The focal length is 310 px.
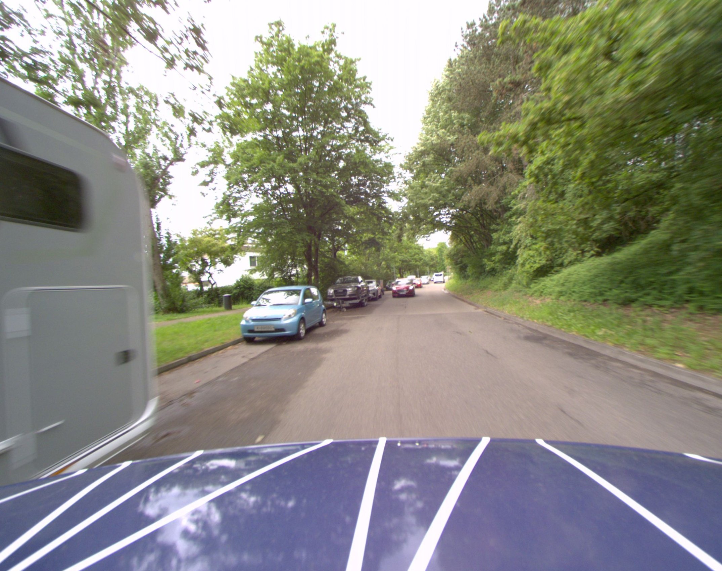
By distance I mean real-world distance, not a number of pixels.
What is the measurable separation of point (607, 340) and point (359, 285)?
43.7 feet

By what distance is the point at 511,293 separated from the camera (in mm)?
14620

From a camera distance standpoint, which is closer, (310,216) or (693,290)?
(693,290)

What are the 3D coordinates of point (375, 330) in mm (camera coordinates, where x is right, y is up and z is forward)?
(497, -1498, 10309)

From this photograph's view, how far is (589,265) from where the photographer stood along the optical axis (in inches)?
384

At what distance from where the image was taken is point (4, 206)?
1.96m

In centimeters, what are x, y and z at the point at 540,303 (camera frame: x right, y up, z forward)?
(657, -67, 1074)

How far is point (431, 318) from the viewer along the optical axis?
12.6m

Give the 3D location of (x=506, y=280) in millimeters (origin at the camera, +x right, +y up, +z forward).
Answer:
(7747, 258, 15671)

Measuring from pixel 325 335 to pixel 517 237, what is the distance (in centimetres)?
1130

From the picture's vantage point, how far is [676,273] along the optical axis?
6033 millimetres

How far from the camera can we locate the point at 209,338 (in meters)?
9.65

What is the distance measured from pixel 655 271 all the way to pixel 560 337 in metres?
2.56

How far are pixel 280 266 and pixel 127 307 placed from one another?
18.0 metres

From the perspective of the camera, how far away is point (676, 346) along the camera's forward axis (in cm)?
476

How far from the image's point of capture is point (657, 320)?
5.99 meters

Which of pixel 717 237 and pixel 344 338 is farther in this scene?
pixel 344 338

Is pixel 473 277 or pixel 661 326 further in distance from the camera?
pixel 473 277

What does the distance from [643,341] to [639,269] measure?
3085 mm

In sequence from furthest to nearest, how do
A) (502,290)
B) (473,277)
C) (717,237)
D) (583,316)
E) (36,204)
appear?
(473,277) > (502,290) > (583,316) > (717,237) > (36,204)

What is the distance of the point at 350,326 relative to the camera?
11579mm

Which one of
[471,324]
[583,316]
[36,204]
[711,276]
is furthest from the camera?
[471,324]

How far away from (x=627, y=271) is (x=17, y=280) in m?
10.8
